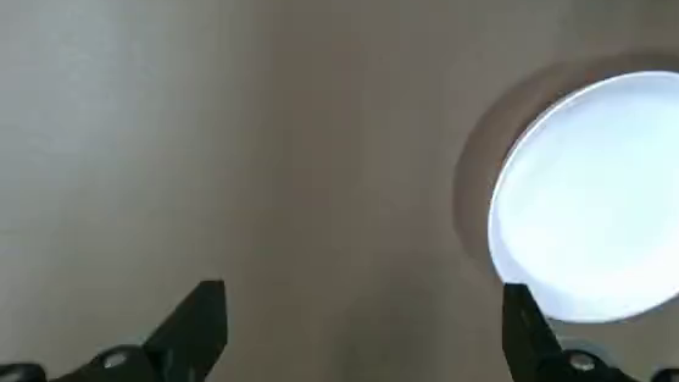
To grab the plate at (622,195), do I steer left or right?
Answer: right
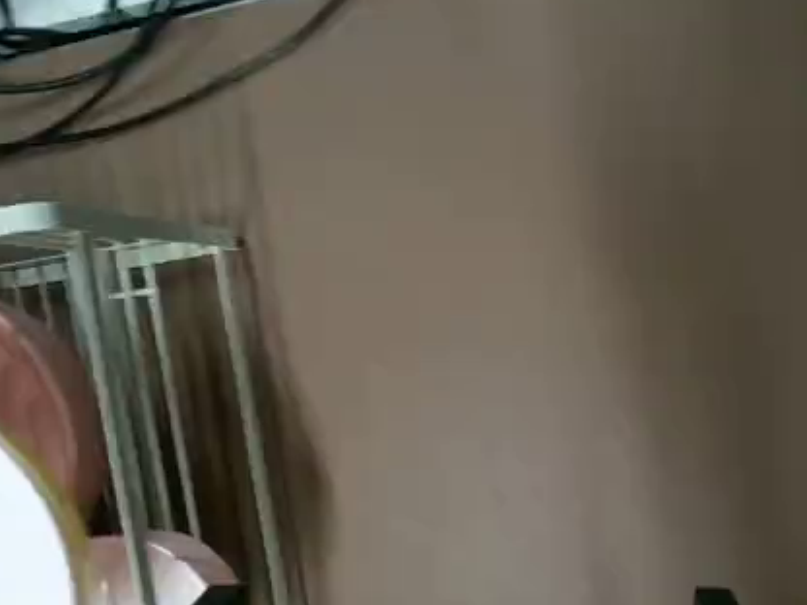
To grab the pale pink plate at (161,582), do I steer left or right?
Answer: left
